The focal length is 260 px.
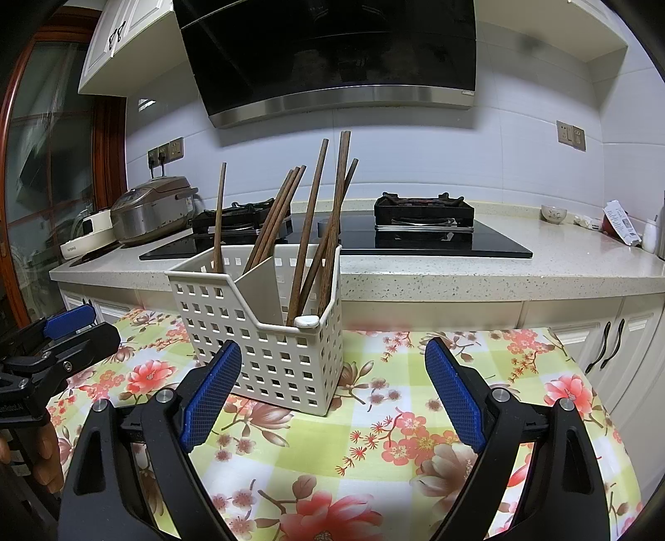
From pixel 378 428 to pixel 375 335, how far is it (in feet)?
0.508

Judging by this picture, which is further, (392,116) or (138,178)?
(138,178)

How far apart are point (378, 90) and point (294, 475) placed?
0.877 metres

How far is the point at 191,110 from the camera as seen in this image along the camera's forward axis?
82.2 cm

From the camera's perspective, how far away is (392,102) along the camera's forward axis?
2.165 ft

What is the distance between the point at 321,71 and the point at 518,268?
0.738m

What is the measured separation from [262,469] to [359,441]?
0.290ft

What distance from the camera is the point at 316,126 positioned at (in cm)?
78.8

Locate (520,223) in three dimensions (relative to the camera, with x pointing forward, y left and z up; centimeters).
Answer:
(62.3, -57.1, 15.9)

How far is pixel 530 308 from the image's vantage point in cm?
30.3

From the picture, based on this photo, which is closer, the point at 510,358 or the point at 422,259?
the point at 510,358

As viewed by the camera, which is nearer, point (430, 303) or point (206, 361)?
point (206, 361)

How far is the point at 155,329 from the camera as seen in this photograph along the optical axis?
1.234ft

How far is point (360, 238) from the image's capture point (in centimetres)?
44.3

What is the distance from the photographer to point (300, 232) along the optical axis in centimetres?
51.1

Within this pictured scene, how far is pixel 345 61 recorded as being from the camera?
559mm

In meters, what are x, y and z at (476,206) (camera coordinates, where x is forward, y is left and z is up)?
(0.772, -0.495, 0.240)

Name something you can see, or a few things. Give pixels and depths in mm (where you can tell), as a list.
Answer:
- black gas hob [416, 233]
- floral tablecloth [395, 416]: 215 mm
- bowl [553, 214]
- cream perforated utensil basket [266, 341]: 196 mm
